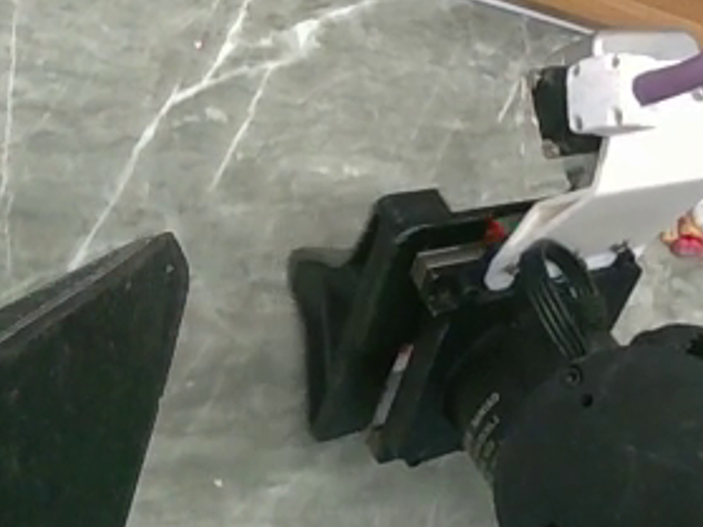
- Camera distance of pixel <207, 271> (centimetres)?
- approx. 38.0 centimetres
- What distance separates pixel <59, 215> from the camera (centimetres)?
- approx. 36.1 centimetres
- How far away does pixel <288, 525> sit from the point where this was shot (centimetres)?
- approx. 37.5 centimetres
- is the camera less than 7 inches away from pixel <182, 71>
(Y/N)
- N
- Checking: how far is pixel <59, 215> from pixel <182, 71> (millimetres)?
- approx. 73 millimetres
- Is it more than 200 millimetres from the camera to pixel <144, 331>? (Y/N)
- N
